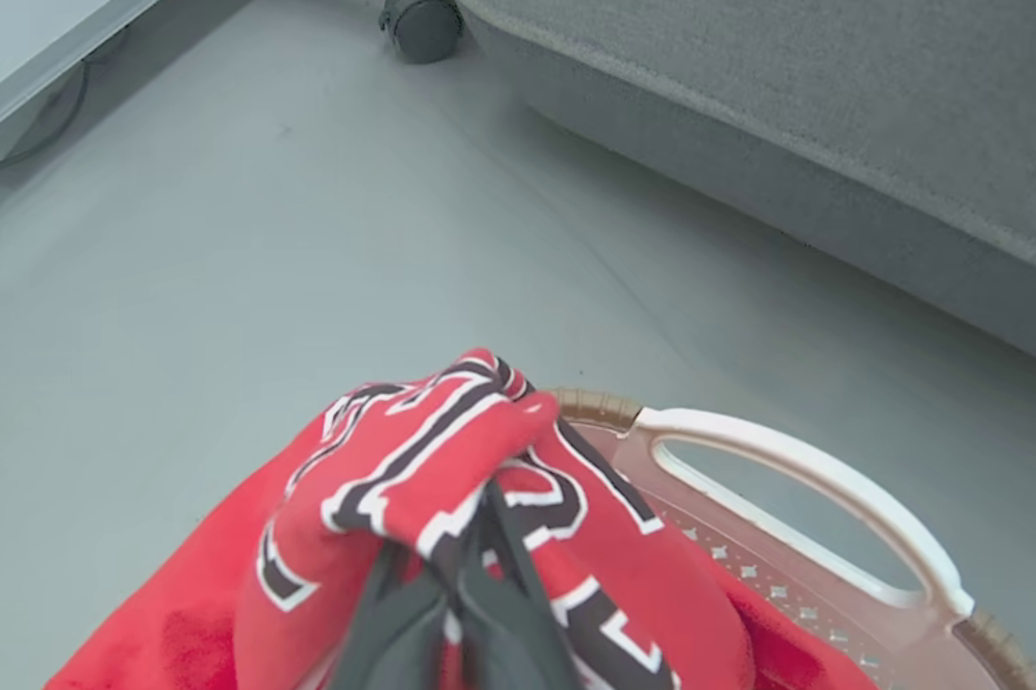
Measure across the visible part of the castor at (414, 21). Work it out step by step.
True span ≈ 6.5 cm
Endpoints: (381, 12), (461, 36)
Span in pixels = sqrt((461 - 381)^2 + (36 - 12)^2) = 84 px
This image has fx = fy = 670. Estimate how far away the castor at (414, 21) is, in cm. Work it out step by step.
Depth = focal length * true span / span in pixels = 670 * 6.5 / 84 = 51.8 cm
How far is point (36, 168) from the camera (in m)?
0.512
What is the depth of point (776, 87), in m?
0.306
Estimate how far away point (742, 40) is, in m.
0.300
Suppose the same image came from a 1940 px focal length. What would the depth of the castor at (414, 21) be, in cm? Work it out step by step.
Depth = focal length * true span / span in pixels = 1940 * 6.5 / 84 = 150.1 cm
